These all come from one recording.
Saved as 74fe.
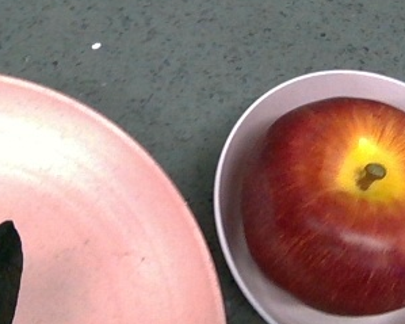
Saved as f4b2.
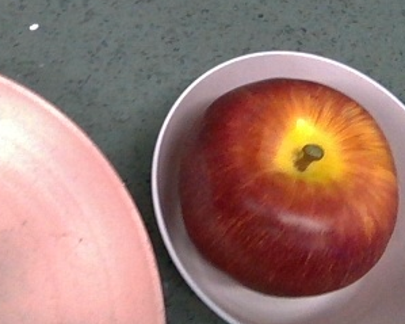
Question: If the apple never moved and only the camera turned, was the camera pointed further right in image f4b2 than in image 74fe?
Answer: yes

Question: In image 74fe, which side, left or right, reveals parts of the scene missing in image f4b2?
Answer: left

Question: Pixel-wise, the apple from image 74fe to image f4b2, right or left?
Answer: left

